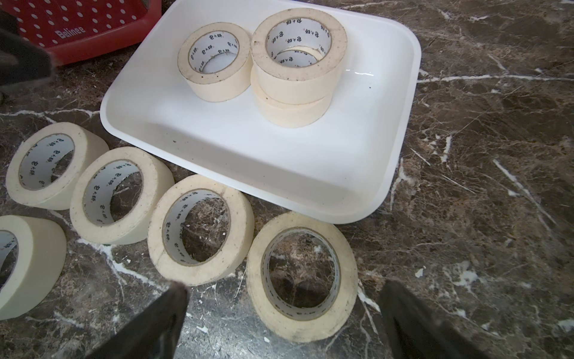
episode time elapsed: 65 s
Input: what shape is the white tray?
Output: rectangle with rounded corners
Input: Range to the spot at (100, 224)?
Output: 9.6 inches
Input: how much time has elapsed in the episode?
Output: 65 s
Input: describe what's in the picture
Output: Several rolls of cream tape sit in and around a white tray on a dark marbled surface, with part of a red perforated container in the top left corner.
